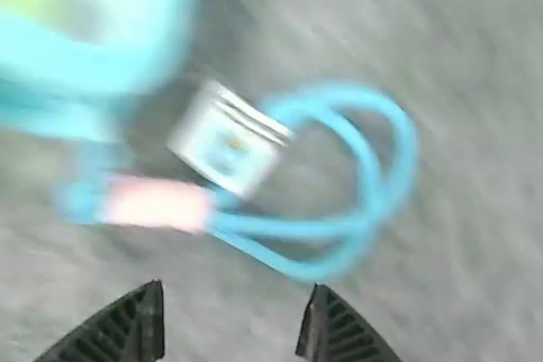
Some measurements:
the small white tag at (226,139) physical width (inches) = 1.4
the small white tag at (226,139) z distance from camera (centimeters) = 18.0
